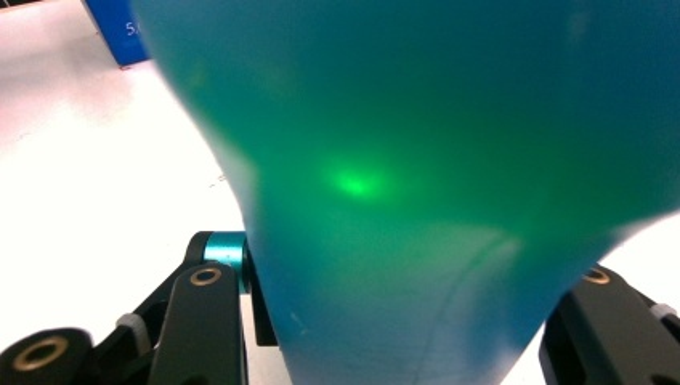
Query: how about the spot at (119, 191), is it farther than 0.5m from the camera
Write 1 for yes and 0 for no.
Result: 0
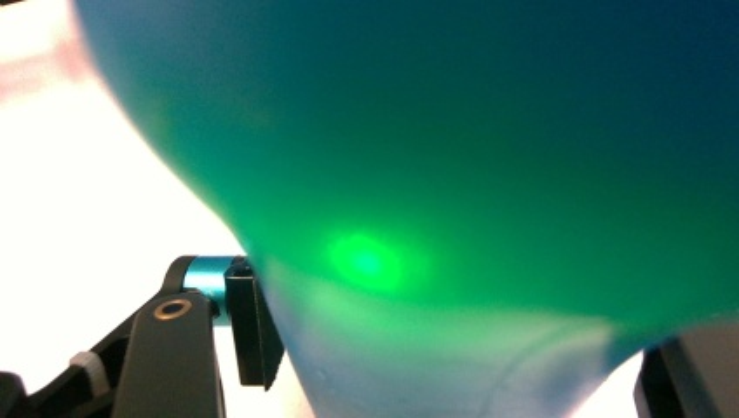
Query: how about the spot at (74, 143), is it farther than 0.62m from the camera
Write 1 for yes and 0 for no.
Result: 0
